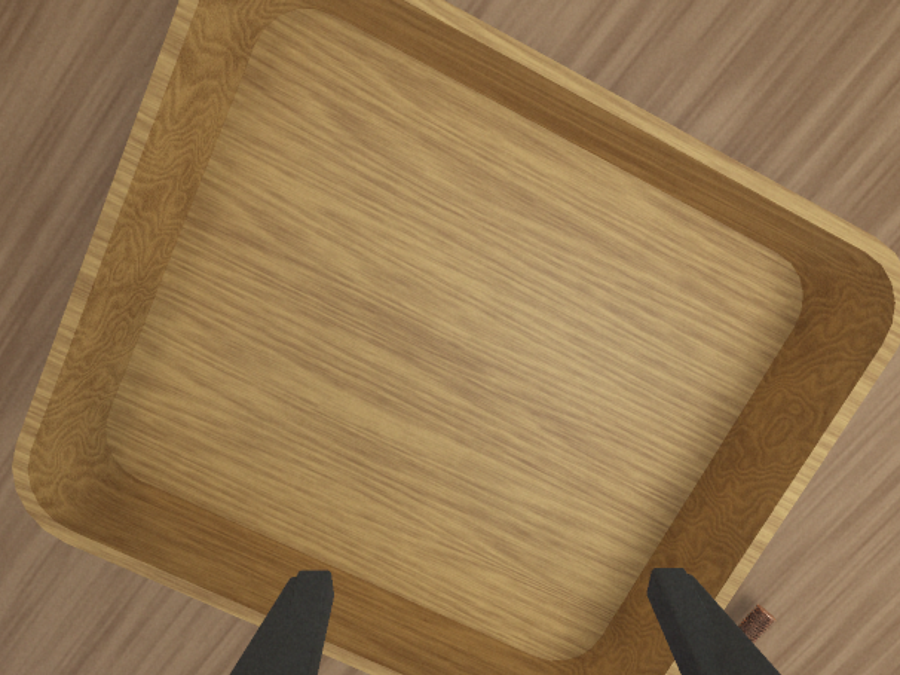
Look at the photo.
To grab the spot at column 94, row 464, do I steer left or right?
left

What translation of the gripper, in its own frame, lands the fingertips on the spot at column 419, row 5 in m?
left by 0.017; up by 0.120; forward by 0.130

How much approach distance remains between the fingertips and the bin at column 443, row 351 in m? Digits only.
0.146

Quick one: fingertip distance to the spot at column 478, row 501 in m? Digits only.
0.154

